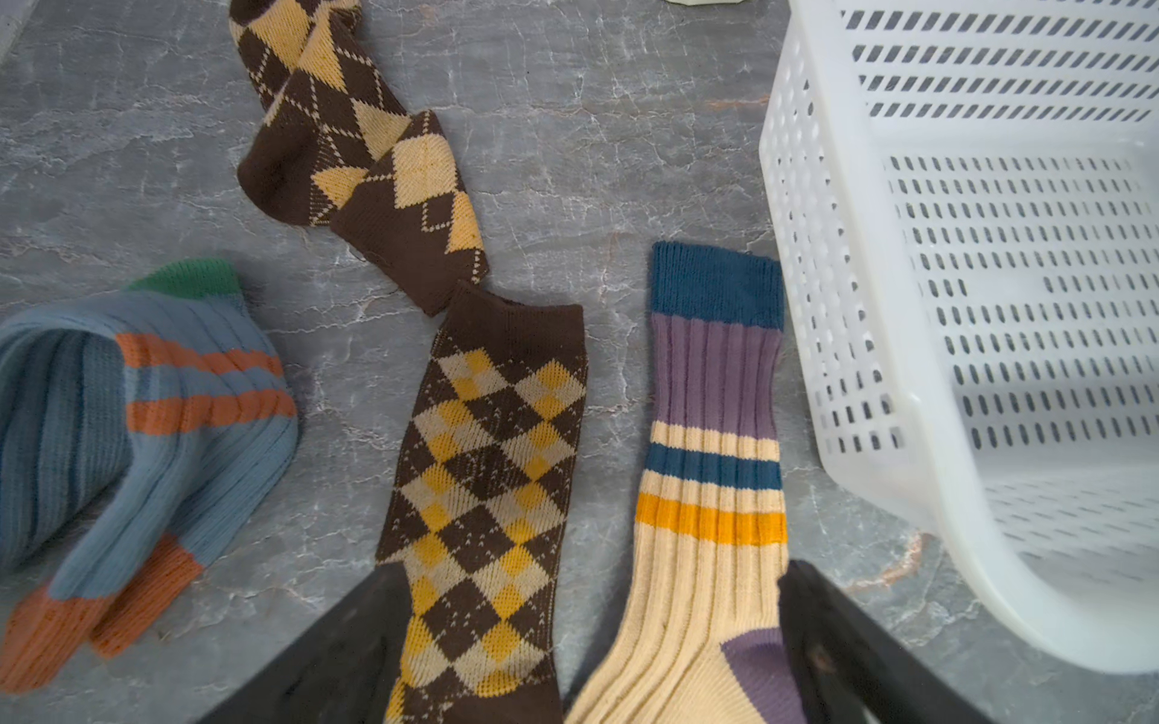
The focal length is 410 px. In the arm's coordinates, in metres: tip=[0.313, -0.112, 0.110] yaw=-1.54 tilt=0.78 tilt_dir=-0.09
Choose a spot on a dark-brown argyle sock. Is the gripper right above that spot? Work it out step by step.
Dark-brown argyle sock: at (477, 516)
Where the gripper would land: (560, 543)
Offset right in the image: about -0.038 m
Offset up in the image: about 0.011 m
Image right, in the arm's axes = (cos(yaw), sin(yaw)) = (cos(-1.54), sin(-1.54)) = (0.031, -1.000)
Image up, in the arm's axes = (-sin(yaw), cos(yaw)) = (1.000, 0.031)
Move = offset right * image right + offset up * image up = -0.038 * (0.031, -1.000) + 0.011 * (1.000, 0.031) = (0.010, 0.038) m
New position = tip + move = (0.313, -0.112) + (0.010, 0.038) = (0.323, -0.074) m
Length of the move = sqrt(0.010^2 + 0.038^2) = 0.039 m
Lined up (within 0.02 m)? 0.039 >= 0.02, so no
